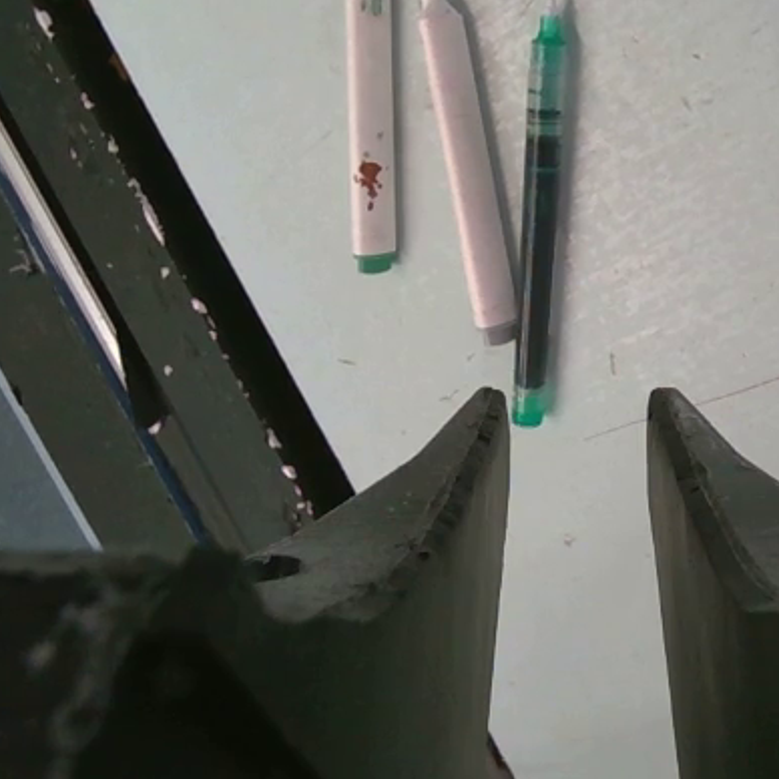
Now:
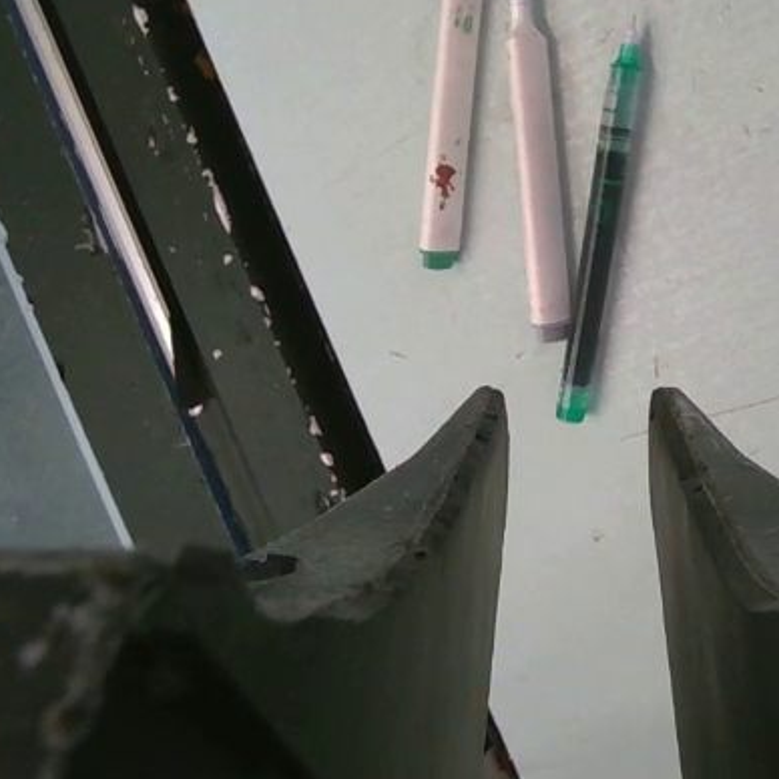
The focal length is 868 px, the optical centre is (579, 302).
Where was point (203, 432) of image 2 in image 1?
[164, 450]
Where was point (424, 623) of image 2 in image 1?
on the gripper
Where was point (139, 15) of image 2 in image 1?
[42, 18]
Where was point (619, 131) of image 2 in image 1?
[548, 114]
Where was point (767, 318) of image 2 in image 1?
[725, 306]
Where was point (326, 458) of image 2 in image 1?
[288, 471]
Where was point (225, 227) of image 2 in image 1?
[159, 239]
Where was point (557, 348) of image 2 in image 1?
[505, 350]
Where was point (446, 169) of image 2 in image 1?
[371, 167]
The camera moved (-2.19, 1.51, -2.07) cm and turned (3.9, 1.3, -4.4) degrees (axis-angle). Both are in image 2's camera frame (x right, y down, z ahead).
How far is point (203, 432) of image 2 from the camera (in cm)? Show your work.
Match in image 1: (164, 450)
Lens distortion: small
Without the rotation = (164, 450) rotated by (-3.9, -1.3, 4.4) degrees = (121, 480)
Disparity in x = 121 - 203 = -82 px
Pixels from centre = 121 - 579 = -458 px
Depth = (focal length · move right - pixels from centre · move ahead) / disparity = (868 · (-2.19) - (-458) · (-2.07)) / (-82) = (-1900.92 - 948.06) / (-82) = -2848.98 / (-82) = 34.7 cm
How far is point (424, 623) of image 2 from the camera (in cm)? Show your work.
Match in image 1: it moves with the camera, so can't triangulate
Depth ≈ 8.3 cm
